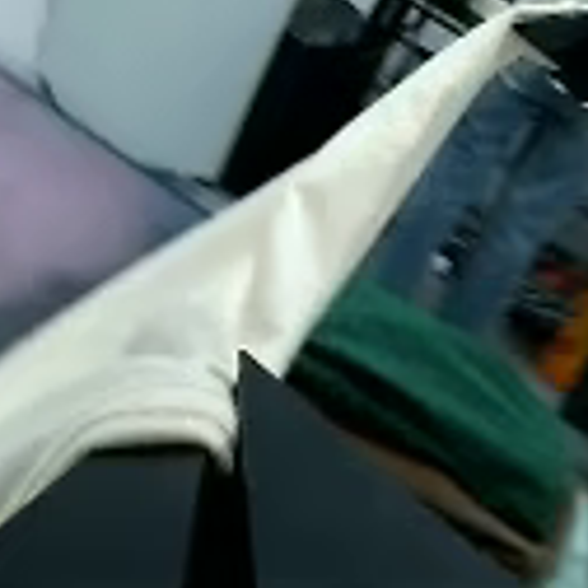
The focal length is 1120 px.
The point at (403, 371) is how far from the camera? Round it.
Its depth is about 107 cm.

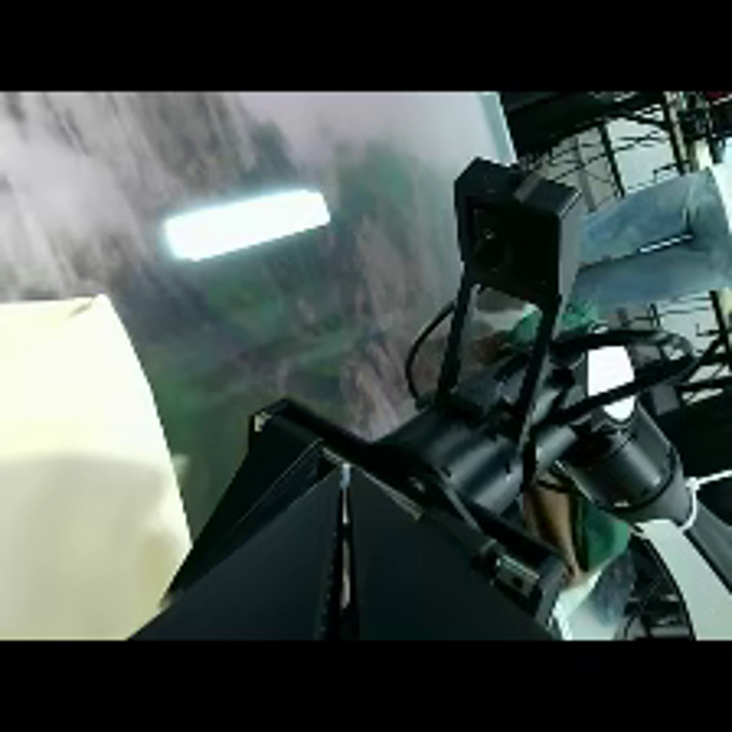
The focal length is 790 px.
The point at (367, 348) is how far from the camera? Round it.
Its depth is about 78 cm.

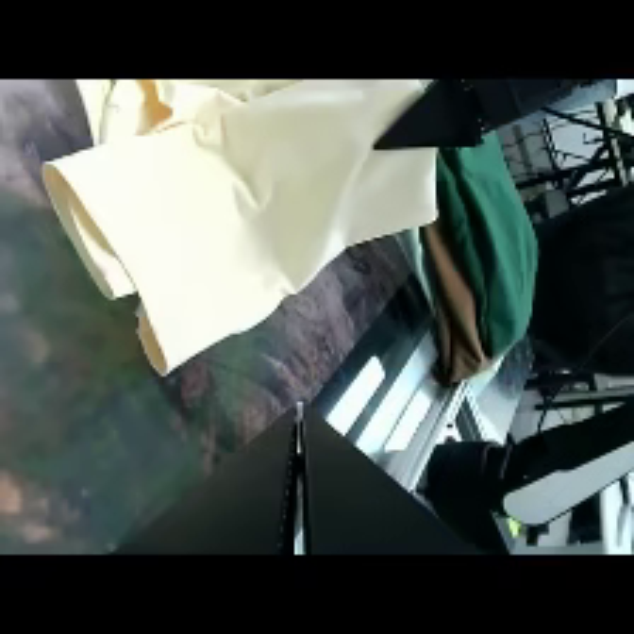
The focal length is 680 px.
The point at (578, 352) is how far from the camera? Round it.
Its depth is about 171 cm.

